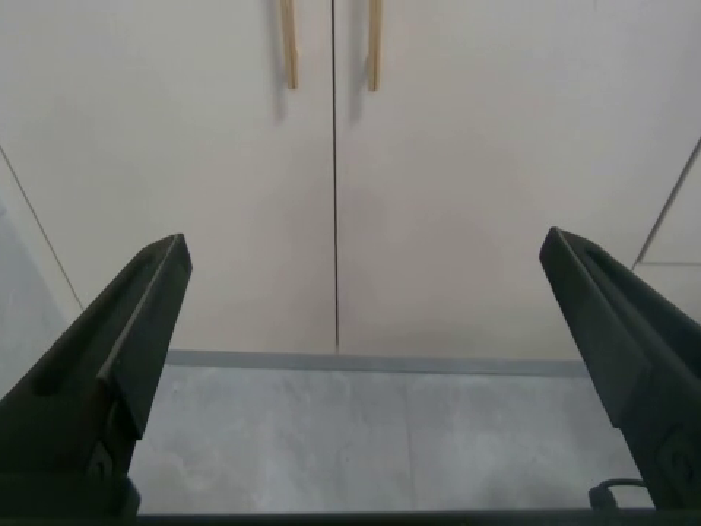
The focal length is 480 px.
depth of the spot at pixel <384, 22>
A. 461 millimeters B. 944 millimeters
A.

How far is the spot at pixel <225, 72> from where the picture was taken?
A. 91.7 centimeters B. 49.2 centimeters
B.

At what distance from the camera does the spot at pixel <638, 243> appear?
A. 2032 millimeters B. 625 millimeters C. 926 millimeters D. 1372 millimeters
B.

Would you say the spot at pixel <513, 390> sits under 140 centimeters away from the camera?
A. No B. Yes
B.

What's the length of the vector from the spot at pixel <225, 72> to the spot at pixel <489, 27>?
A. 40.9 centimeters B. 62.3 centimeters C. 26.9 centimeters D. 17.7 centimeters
C.

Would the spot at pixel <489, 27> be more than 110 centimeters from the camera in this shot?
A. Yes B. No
B.

